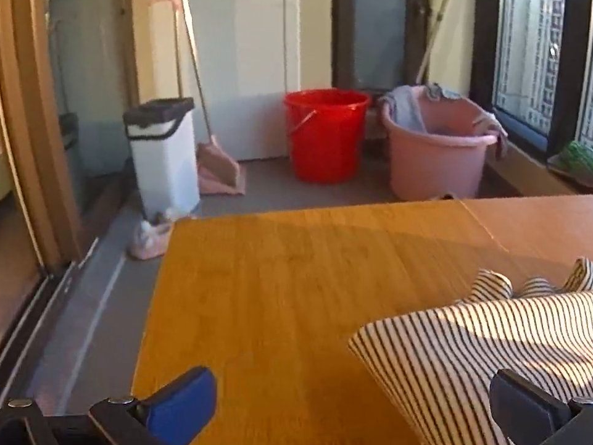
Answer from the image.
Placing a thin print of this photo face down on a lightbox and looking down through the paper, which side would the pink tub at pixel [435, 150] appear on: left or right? left
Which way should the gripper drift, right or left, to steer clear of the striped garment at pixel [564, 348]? left
